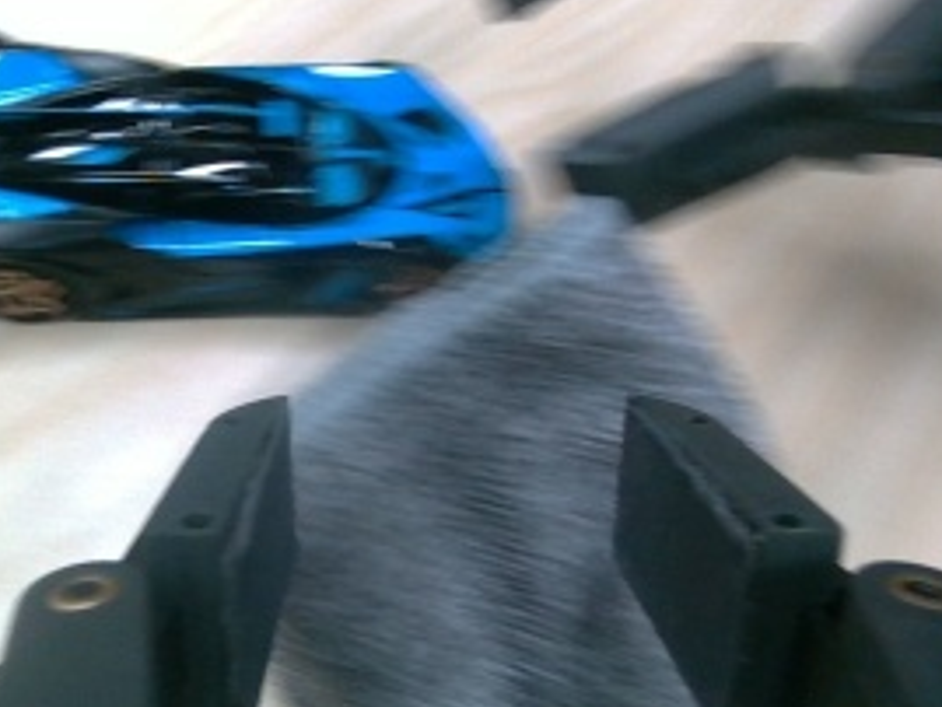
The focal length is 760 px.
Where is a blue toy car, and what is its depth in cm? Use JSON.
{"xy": [113, 187], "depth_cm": 16.3}
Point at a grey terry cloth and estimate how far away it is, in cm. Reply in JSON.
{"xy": [481, 680], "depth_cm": 12.1}
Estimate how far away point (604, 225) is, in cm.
11.1
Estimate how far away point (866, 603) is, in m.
0.063
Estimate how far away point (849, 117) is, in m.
0.099
